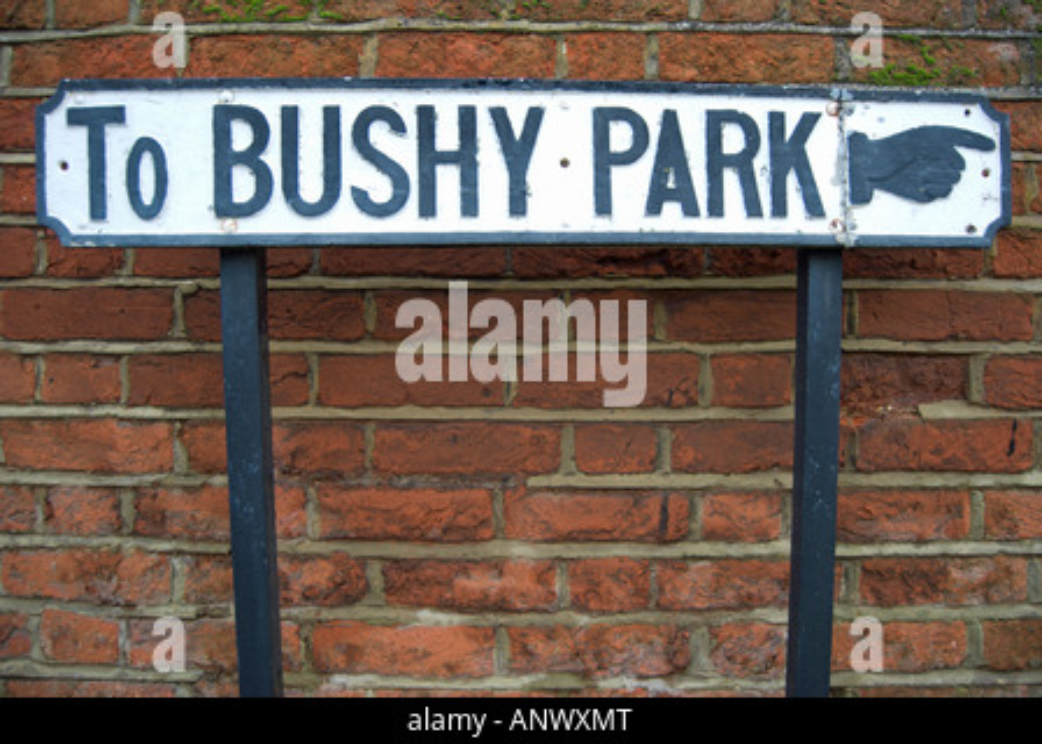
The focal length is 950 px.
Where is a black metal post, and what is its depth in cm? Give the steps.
Position in the image: (250, 473)
Edge pixels: (240, 249), (259, 696)
Span in pixels = √((259 - 240)² + (696 - 249)²) = 447 px
Real span ≈ 43.9 cm
Depth = focal length · real span / span in pixels = 950 · 43.9 / 447 = 93.3 cm
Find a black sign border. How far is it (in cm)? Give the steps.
Position in the image: (517, 238)
Edge pixels: (43, 175), (1005, 168)
Span in pixels = √((1005 - 43)² + (175 - 168)²) = 962 px
Real span ≈ 93.8 cm
Depth = focal length · real span / span in pixels = 950 · 93.8 / 962 = 92.6 cm
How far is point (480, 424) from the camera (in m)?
1.18
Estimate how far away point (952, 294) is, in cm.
117.8
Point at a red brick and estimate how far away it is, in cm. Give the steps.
Position in the image: (466, 449)
Edge pixels: (373, 452), (559, 447)
Span in pixels = √((559 - 373)² + (452 - 447)²) = 186 px
Real span ≈ 23.0 cm
Depth = focal length · real span / span in pixels = 950 · 23.0 / 186 = 117.5 cm
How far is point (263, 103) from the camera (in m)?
0.91
